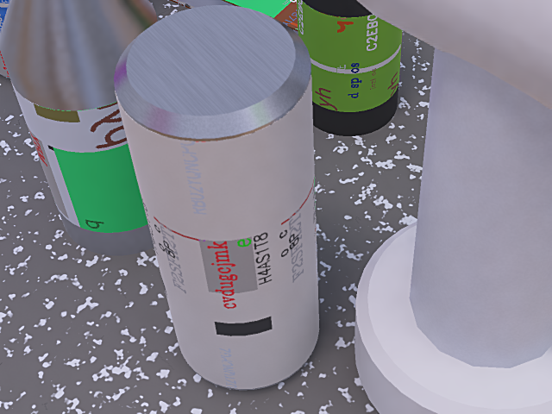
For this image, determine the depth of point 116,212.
348mm
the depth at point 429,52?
441mm
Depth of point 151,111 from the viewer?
228mm
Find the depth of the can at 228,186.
239mm
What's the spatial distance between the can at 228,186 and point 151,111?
29mm
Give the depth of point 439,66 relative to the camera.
221mm
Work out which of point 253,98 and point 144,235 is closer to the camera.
point 253,98
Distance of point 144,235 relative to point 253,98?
148mm
